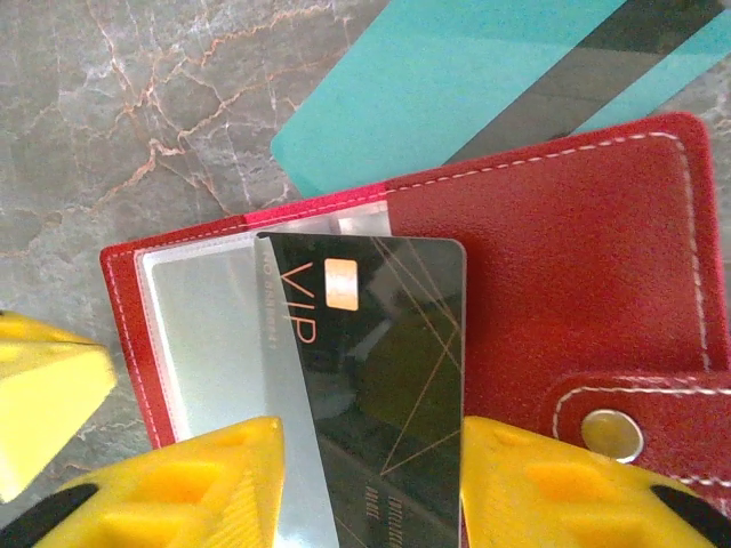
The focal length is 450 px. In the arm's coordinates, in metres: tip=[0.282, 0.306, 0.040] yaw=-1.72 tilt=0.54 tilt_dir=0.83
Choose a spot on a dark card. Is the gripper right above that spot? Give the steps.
Dark card: at (388, 376)
Going straight down, the gripper lands at: (384, 424)
Error right in the picture ≈ 0.001 m
Error up in the picture ≈ 0.012 m
Picture right, in the arm's axes = (cos(yaw), sin(yaw)) = (cos(-1.72), sin(-1.72)) = (-0.149, -0.989)
Picture up, in the arm's axes = (-sin(yaw), cos(yaw)) = (0.989, -0.149)
Move = error right × picture right + error up × picture up = 0.001 × (-0.149, -0.989) + 0.012 × (0.989, -0.149) = (0.012, -0.003) m
Goal = tip + move = (0.282, 0.306) + (0.012, -0.003) = (0.294, 0.303) m
Length of the move = √(0.012² + (-0.003)²) = 0.012 m
Lined up (within 0.02 m)? 0.012 < 0.02, so yes
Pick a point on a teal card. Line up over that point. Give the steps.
Teal card: at (457, 80)
Going straight down, the gripper lands at: (384, 424)
Error right in the picture ≈ 0.010 m
Error up in the picture ≈ 0.074 m
Picture right, in the arm's axes = (cos(yaw), sin(yaw)) = (cos(-1.72), sin(-1.72)) = (-0.149, -0.989)
Picture up, in the arm's axes = (-sin(yaw), cos(yaw)) = (0.989, -0.149)
Move = error right × picture right + error up × picture up = 0.010 × (-0.149, -0.989) + 0.074 × (0.989, -0.149) = (0.072, -0.021) m
Goal = tip + move = (0.282, 0.306) + (0.072, -0.021) = (0.354, 0.285) m
Length of the move = √(0.072² + (-0.021)²) = 0.075 m
Lined up before moving (within 0.02 m)? 0.075 ≥ 0.02, so no
